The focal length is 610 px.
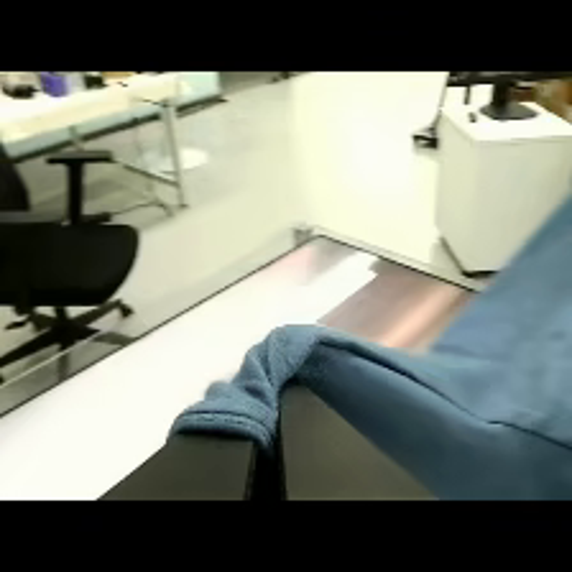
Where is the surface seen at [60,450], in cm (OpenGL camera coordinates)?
(-35.5, -26.6, -105.3)

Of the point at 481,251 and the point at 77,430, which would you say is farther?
the point at 481,251

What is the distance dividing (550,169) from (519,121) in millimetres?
239

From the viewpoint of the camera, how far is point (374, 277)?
1.473 m

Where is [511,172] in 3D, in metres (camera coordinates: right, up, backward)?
(0.906, 0.457, -2.263)

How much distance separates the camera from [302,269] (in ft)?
4.982

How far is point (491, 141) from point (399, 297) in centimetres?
110.7

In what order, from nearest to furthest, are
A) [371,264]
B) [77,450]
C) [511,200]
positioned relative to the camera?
[77,450]
[371,264]
[511,200]

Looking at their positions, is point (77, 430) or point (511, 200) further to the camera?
point (511, 200)

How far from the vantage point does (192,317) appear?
1.367m

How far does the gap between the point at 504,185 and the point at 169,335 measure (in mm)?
1550

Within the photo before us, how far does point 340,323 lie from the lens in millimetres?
1322

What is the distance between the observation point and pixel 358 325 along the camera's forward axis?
130.8 centimetres

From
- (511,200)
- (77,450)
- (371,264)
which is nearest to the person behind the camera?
(77,450)

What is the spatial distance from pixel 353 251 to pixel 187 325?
498mm

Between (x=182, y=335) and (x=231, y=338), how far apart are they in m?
0.106

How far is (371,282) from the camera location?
1.453 metres

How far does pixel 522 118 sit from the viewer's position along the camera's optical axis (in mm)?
2376

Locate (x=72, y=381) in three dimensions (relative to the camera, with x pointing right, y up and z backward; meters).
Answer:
(-0.380, -0.169, -1.205)

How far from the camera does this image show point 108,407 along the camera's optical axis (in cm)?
113.6

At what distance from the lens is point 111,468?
101.0 cm

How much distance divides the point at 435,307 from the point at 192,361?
0.545 meters

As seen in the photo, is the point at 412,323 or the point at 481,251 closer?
the point at 412,323
